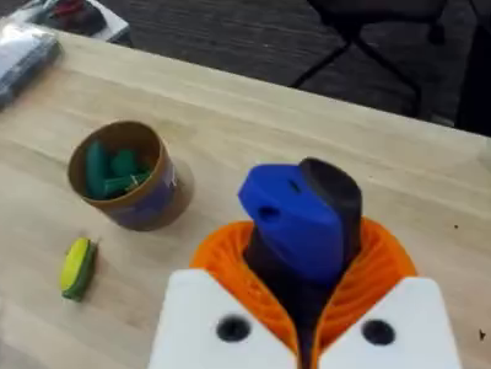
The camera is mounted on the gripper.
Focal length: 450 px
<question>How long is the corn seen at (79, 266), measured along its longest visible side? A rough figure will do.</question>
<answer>about 9 cm</answer>
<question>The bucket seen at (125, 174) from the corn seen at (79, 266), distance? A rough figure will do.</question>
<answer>about 15 cm</answer>
